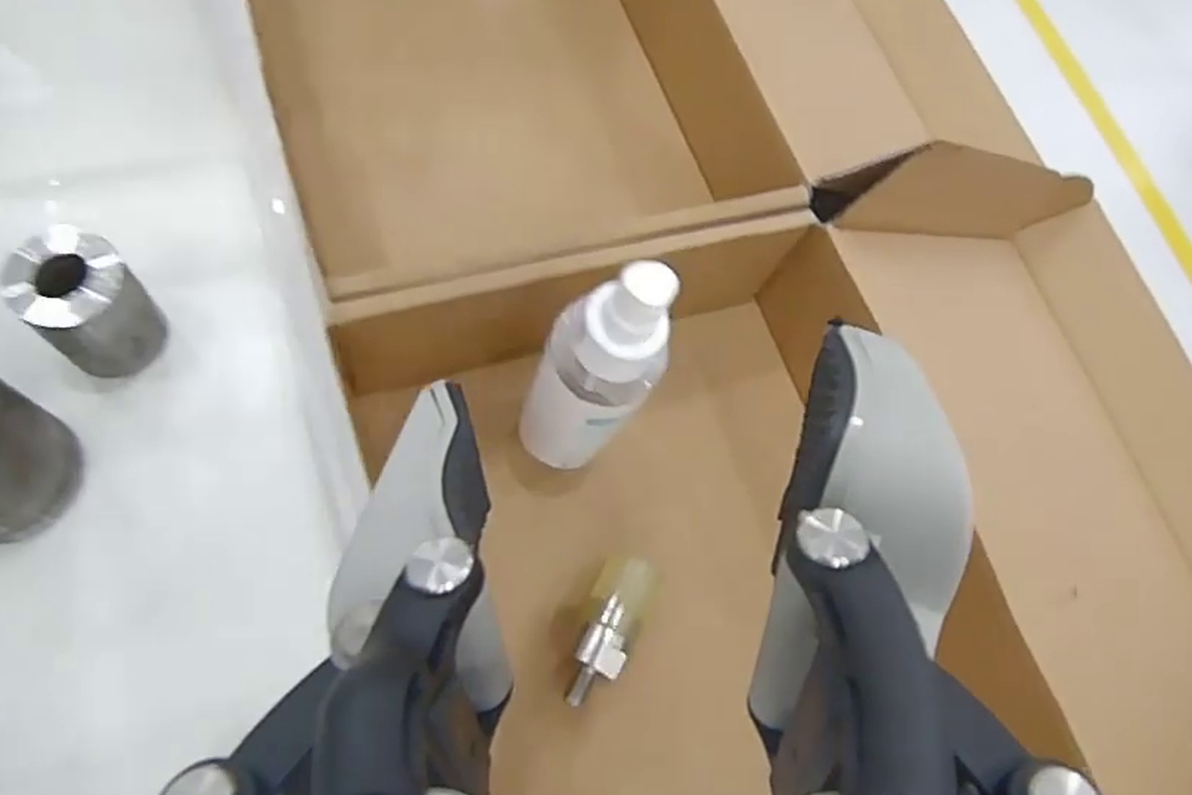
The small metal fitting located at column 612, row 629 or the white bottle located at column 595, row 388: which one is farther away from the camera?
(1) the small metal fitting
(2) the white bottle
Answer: 1
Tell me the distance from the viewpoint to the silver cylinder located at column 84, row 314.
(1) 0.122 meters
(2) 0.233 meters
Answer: 2
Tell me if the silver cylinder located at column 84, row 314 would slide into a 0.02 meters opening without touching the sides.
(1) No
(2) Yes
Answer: 1
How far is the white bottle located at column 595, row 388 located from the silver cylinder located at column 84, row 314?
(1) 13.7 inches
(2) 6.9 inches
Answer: 2
